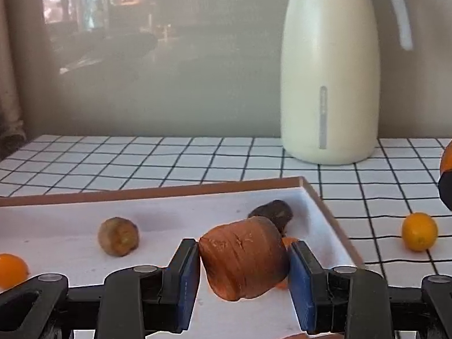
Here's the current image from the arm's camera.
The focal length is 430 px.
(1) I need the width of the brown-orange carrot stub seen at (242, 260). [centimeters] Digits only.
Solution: 2.7
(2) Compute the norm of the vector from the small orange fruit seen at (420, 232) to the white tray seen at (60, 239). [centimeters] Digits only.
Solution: 34.0
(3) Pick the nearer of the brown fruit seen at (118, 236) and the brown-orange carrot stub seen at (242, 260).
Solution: brown-orange carrot stub
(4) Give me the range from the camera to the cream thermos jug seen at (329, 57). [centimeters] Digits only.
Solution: 51.4
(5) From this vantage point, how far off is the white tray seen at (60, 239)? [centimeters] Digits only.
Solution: 39.6
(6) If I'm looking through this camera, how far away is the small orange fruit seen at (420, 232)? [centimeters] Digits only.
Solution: 35.5
